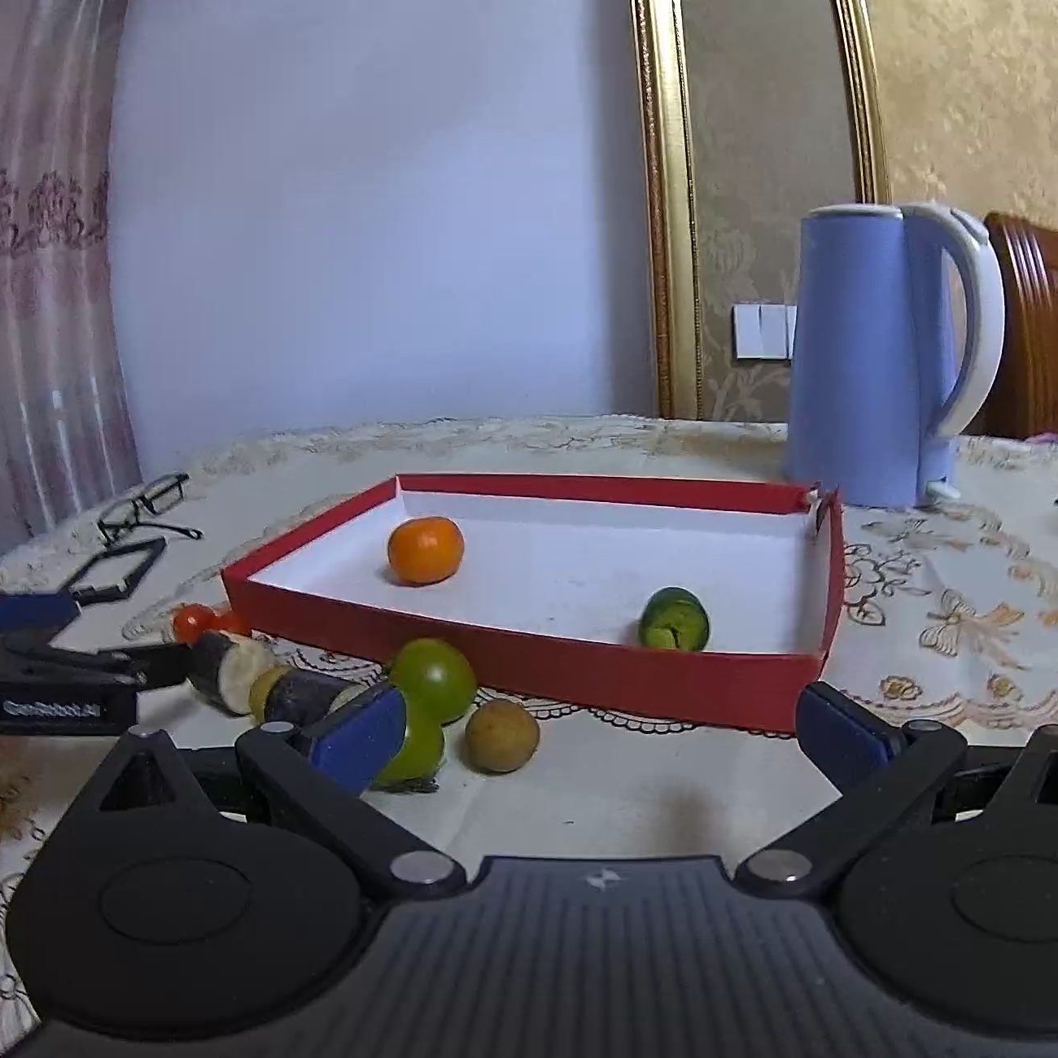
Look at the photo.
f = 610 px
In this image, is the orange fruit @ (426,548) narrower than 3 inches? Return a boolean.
True
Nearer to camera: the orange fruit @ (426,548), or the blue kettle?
orange fruit
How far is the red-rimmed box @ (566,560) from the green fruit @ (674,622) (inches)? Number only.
4.9
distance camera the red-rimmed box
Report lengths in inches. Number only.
14.4
